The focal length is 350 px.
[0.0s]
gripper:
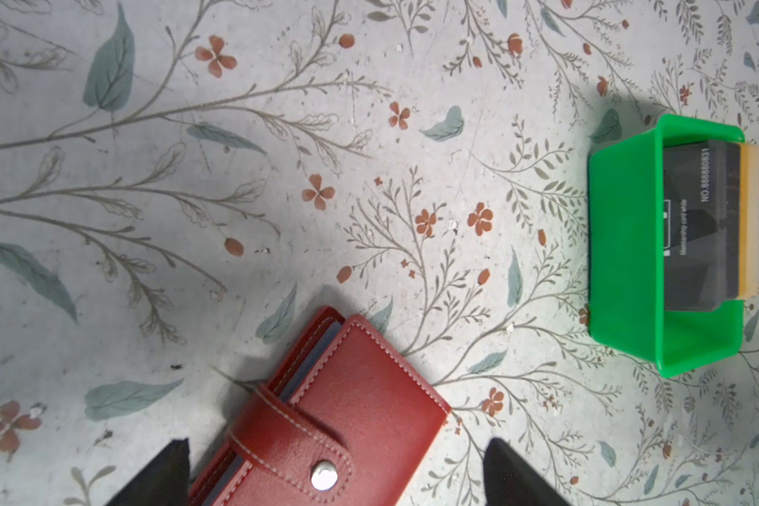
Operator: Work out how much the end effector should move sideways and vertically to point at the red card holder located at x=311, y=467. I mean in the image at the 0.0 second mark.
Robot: Left by 0.8 cm / down by 3.3 cm
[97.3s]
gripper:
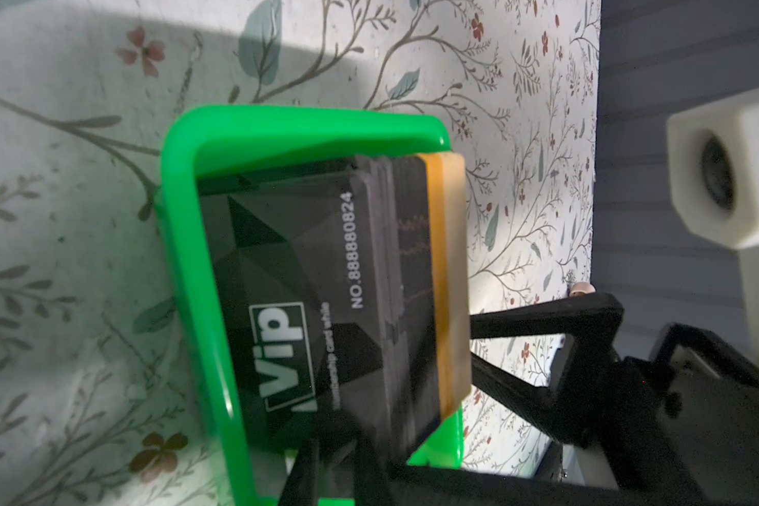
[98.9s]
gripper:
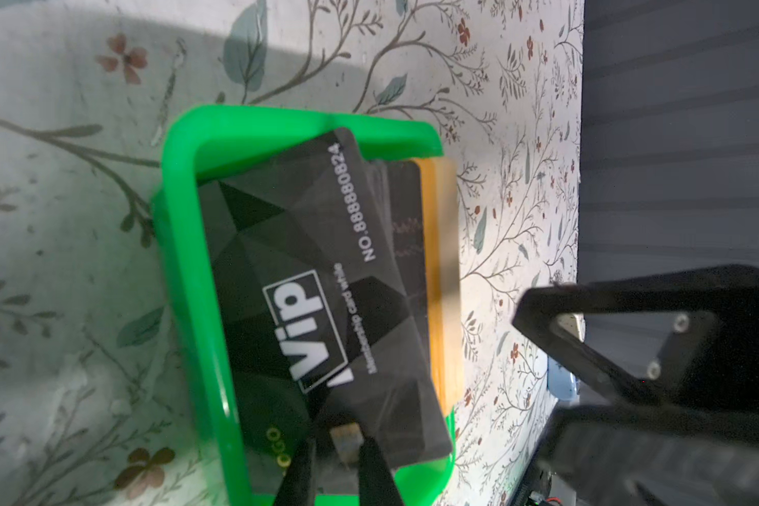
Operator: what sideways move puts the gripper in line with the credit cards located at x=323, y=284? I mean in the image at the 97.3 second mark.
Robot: Left by 0.2 cm
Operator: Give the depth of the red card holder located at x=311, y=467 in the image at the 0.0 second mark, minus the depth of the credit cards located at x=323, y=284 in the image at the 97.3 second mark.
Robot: 4.2 cm
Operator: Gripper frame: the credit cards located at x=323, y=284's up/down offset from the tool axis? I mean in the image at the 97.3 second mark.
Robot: Up by 4.5 cm
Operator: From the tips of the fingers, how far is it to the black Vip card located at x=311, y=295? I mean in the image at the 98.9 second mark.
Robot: 4.4 cm
